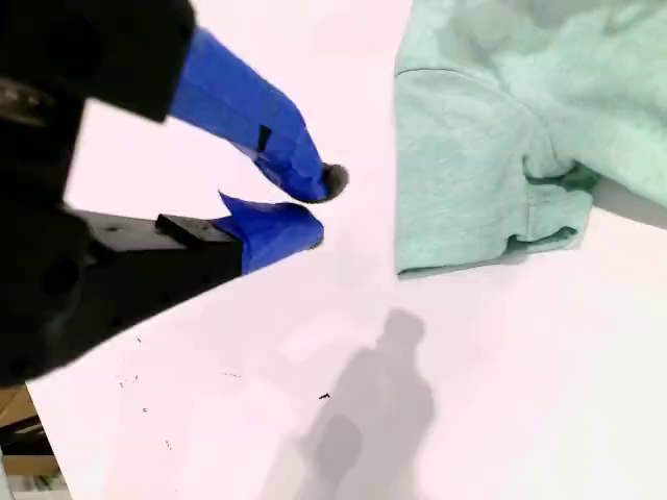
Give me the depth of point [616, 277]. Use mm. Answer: Approx. 110 millimetres
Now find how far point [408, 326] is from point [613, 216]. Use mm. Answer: Approx. 70 millimetres
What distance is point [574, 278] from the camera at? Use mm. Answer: Approx. 116 millimetres
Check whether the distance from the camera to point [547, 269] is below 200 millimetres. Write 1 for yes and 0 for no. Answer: 1
